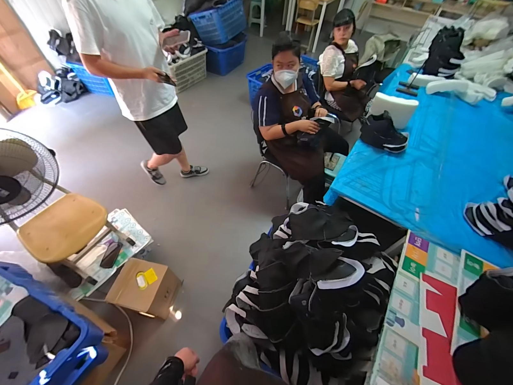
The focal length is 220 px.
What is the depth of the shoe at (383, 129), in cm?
136.1
